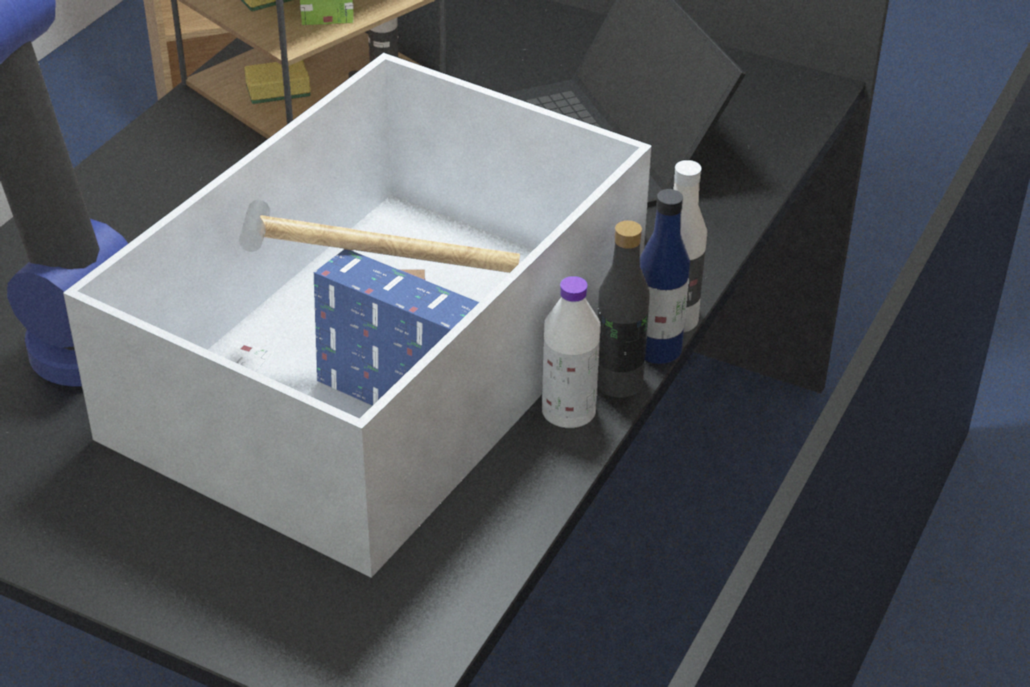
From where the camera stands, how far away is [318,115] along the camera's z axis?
2190 mm

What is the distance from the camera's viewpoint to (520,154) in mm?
2242

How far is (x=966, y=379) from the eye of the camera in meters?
2.710

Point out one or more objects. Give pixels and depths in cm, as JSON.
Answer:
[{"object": "box", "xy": [376, 323], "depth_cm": 200.3}]

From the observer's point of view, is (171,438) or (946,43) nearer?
(171,438)

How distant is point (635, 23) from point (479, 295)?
1.767 ft

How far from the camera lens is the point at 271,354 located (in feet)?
7.078

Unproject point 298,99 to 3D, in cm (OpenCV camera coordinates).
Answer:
(-32.3, -36.3, 259.5)

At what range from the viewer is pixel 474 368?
75.49 inches

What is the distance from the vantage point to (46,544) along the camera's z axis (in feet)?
6.279

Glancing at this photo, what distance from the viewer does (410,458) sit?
1.860m

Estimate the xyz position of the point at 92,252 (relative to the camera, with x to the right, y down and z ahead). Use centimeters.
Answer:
(-49.7, -10.7, 205.2)

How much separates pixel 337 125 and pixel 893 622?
1.156 metres

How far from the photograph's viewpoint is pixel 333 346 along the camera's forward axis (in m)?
2.064

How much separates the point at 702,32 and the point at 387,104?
0.450 m

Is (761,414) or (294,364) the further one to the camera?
(761,414)

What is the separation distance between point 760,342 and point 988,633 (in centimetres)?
66.9

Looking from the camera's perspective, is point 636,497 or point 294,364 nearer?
point 294,364
